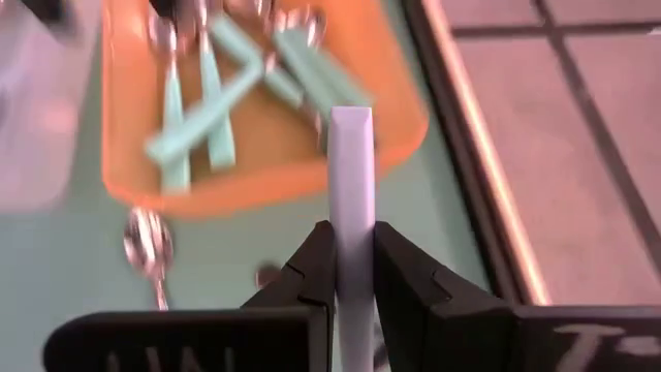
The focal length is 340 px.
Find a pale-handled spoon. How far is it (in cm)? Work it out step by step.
Location: (148, 239)
Opposite edges: (127, 258), (172, 258)
Apparent size = 172 - 127 = 45 px
Physical size: about 3.1 cm
Distance = focal length * physical size / apparent size = 340 * 3.1 / 45 = 23.4 cm
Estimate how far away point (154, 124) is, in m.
0.24
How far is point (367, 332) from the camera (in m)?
0.10
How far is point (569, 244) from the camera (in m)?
1.14
